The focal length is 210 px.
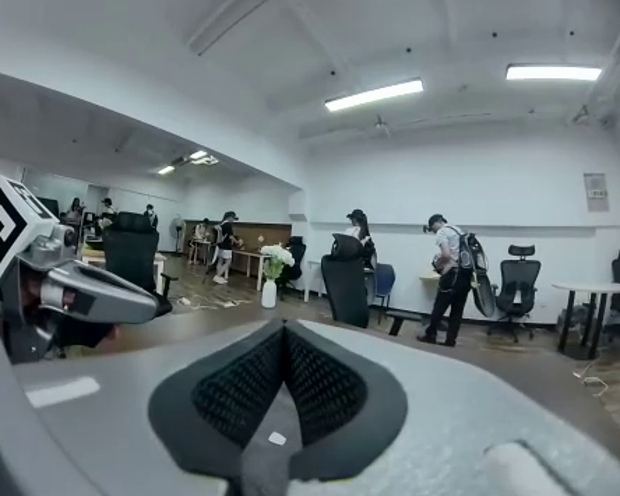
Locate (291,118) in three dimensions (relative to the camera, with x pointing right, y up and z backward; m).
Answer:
(-0.313, 2.423, -3.478)

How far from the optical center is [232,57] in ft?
6.781

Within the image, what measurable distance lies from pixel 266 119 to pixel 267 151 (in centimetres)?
58.0

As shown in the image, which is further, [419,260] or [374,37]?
[419,260]

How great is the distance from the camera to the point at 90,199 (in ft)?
11.845

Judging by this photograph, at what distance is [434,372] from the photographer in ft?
1.555

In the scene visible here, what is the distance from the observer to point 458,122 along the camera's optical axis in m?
2.718

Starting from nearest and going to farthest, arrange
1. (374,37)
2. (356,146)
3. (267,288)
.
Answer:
(267,288), (374,37), (356,146)

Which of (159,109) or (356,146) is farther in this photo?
(356,146)

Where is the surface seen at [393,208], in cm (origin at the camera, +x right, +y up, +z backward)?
(141.2, 63.3, -344.5)

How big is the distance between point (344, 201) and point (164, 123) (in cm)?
319.1

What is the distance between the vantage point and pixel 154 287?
159.3 centimetres

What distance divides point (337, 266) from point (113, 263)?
68.07 inches

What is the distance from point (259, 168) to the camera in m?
3.105

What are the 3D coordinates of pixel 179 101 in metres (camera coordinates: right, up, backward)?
(-1.555, 1.745, -1.870)

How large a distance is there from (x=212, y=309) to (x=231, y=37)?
3.026 metres

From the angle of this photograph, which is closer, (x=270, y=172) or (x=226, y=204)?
(x=270, y=172)

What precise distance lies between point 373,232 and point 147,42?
170.52 inches

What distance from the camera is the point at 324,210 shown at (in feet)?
13.701

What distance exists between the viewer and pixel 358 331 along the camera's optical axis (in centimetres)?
75.0

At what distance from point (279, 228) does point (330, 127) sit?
238.9 centimetres

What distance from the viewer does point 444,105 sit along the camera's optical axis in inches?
102.00

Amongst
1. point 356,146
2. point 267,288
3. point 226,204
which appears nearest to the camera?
point 267,288
